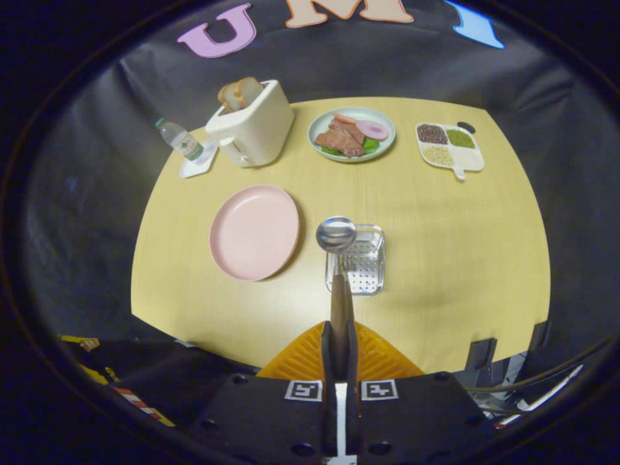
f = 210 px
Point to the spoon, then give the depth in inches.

(x=336, y=234), 9.1 inches

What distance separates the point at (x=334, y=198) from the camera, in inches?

Roughly 16.3 inches.

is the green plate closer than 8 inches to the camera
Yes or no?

No.

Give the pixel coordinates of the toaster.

(x=252, y=123)

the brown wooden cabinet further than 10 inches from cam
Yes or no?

Can't see any brown wooden cabinet.

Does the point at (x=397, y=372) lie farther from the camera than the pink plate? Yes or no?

No.

